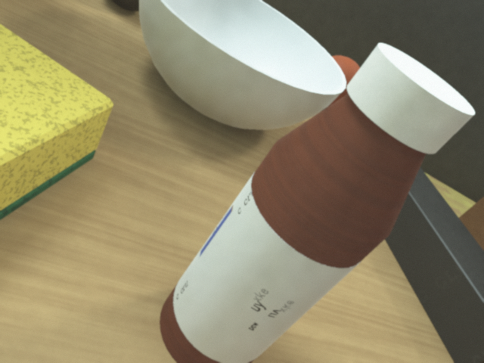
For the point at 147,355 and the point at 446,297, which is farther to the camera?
the point at 446,297

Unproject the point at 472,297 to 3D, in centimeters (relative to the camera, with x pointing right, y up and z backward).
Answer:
(13.6, -6.8, -24.1)

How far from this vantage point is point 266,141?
12.91 inches

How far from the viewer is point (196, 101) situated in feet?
0.90

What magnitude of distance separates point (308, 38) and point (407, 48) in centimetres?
241.2

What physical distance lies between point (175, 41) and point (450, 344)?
0.24 meters

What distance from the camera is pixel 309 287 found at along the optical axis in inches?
4.89

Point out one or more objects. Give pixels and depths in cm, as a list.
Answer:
- bottle (311, 212): 10.9 cm

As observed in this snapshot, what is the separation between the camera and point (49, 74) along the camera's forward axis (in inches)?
7.35

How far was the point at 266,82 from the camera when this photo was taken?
0.799 ft

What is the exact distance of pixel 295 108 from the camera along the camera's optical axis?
266mm

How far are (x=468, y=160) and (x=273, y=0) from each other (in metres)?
1.70

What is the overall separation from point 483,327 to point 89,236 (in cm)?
21.9

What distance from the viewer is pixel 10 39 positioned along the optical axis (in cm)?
19.1

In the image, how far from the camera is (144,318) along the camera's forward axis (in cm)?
16.6

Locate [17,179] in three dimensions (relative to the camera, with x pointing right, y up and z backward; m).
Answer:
(-0.086, 0.001, -0.156)

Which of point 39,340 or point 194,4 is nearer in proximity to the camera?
point 39,340

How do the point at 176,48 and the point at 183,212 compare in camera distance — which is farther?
the point at 176,48
